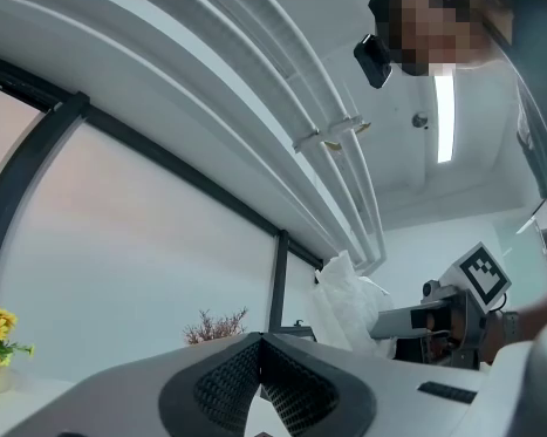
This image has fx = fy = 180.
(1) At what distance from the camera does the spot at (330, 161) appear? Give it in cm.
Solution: 117.6 cm
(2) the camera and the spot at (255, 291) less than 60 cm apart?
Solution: nope
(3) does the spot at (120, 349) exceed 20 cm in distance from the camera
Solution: yep
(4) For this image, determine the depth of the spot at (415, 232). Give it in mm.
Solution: 2514 mm
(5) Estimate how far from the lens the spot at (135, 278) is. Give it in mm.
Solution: 642 mm
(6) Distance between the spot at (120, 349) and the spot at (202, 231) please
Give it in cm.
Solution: 75.9 cm
